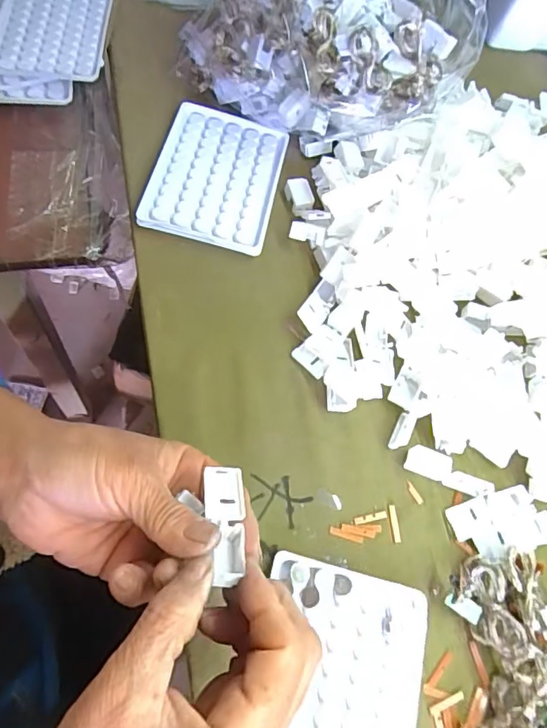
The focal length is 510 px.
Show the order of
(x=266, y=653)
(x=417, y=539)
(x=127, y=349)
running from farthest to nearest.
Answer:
(x=127, y=349) → (x=417, y=539) → (x=266, y=653)

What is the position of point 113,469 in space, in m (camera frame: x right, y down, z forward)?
(-0.075, 0.049, 0.248)

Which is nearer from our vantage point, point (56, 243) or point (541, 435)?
point (541, 435)

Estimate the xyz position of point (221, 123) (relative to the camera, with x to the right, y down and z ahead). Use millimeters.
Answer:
(-43, -201, 409)

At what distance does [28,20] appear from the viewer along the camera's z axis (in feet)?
1.437

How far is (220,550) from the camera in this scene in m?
0.254

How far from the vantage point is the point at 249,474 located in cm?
32.7

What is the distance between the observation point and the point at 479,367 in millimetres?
359

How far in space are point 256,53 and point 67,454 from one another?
12.58 inches

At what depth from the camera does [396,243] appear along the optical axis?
37.2 cm

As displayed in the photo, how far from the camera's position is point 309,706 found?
28.9cm

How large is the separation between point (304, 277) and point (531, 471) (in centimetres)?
20.8

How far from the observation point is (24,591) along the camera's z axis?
15.12 inches

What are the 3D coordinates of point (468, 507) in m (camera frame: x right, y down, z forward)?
(0.126, 0.092, 0.338)

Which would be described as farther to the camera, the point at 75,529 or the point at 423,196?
the point at 423,196

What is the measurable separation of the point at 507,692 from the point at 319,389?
201mm

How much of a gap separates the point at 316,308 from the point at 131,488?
18.0 cm

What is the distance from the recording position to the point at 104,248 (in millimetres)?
412

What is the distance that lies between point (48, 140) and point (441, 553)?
0.449 meters

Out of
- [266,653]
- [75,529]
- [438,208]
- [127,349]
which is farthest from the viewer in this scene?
[127,349]

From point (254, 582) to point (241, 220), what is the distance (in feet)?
0.827

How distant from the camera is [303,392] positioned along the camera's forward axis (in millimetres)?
350
